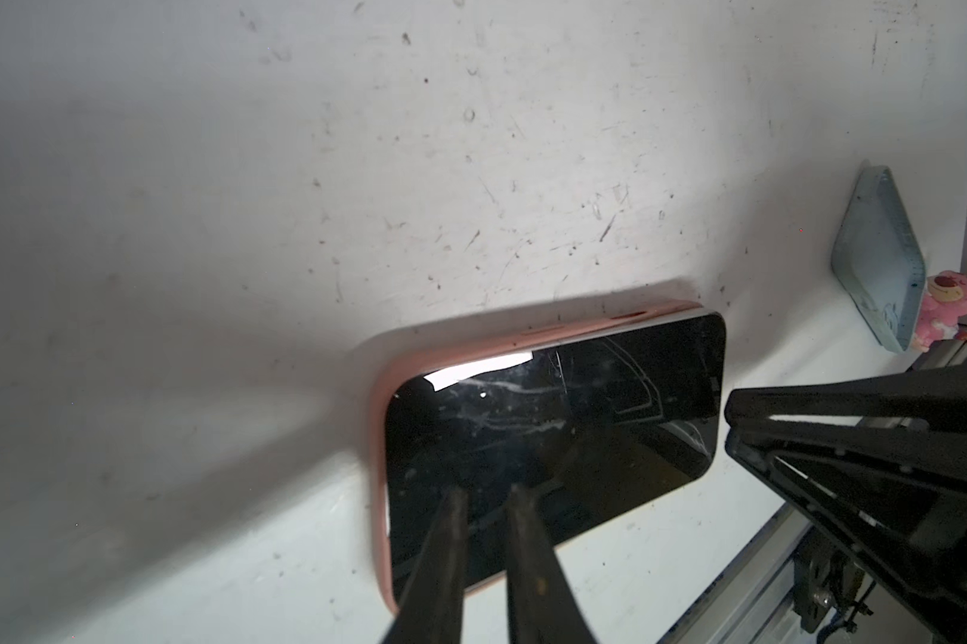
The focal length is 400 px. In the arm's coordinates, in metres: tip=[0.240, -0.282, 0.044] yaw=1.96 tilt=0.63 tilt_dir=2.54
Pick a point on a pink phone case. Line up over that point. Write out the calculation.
Pink phone case: pixel (433, 359)
Where the gripper would land: (435, 458)
Offset right in the image ≈ 0.003 m
Offset up in the image ≈ 0.025 m
Image right, in the arm's axes = (cos(yaw), sin(yaw)) = (cos(1.96), sin(1.96)) = (-0.379, 0.925)
Image up, in the arm's axes = (-sin(yaw), cos(yaw)) = (-0.925, -0.379)
Move = offset right × image right + offset up × image up = 0.003 × (-0.379, 0.925) + 0.025 × (-0.925, -0.379) = (-0.024, -0.007) m
Target = tip + move = (0.240, -0.282) + (-0.024, -0.007) = (0.216, -0.289) m
Distance to move = √((-0.024)² + (-0.007)²) = 0.025 m
Already lined up (within 0.02 m)? 0.025 ≥ 0.02, so no
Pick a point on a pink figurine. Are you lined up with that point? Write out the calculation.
Pink figurine: pixel (954, 294)
Where the gripper would land: (435, 458)
Offset right in the image ≈ 0.446 m
Offset up in the image ≈ 0.005 m
Image right, in the arm's axes = (cos(yaw), sin(yaw)) = (cos(1.96), sin(1.96)) = (-0.379, 0.925)
Image up, in the arm's axes = (-sin(yaw), cos(yaw)) = (-0.925, -0.379)
Move = offset right × image right + offset up × image up = 0.446 × (-0.379, 0.925) + 0.005 × (-0.925, -0.379) = (-0.174, 0.411) m
Target = tip + move = (0.240, -0.282) + (-0.174, 0.411) = (0.066, 0.129) m
Distance to move = √((-0.174)² + 0.411²) = 0.446 m
Lined up (within 0.02 m)? 0.446 ≥ 0.02, so no
